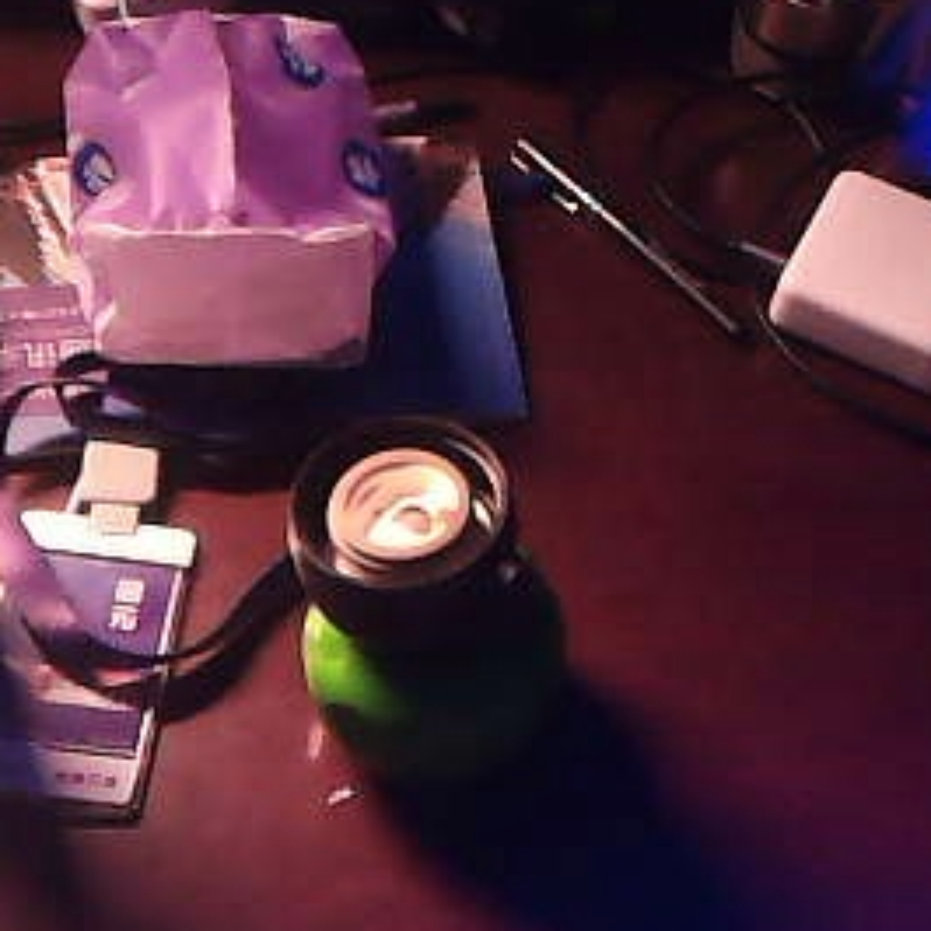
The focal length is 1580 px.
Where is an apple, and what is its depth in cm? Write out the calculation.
Pixel: (435, 691)
Edge pixels: (321, 706), (562, 664)
Span in pixels = √((562 - 321)² + (706 - 664)²) = 245 px
Real span ≈ 7.3 cm
Depth = focal length × real span / span in pixels = 1580 × 7.3 / 245 = 47.1 cm
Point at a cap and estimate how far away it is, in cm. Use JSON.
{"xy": [397, 526], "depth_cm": 43.5}
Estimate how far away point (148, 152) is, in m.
0.554
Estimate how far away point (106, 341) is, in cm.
56.0
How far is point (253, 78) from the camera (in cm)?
58.5
